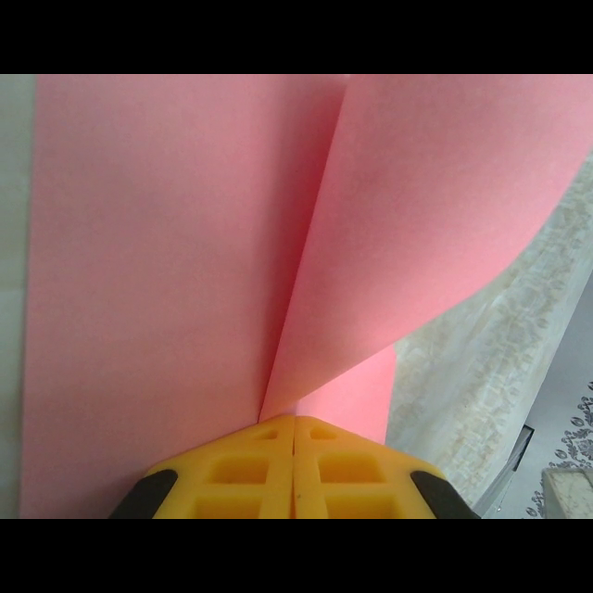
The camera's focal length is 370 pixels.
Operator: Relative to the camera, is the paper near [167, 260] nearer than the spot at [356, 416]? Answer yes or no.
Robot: Yes
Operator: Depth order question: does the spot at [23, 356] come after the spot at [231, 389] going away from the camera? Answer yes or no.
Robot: No
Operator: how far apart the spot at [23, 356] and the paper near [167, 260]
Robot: 0.022m
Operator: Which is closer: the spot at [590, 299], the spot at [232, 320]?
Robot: The spot at [232, 320]
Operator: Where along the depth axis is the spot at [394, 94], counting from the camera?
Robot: 0.062m
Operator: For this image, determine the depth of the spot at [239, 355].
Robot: 0.071m
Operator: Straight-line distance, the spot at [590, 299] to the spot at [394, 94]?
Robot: 0.563m
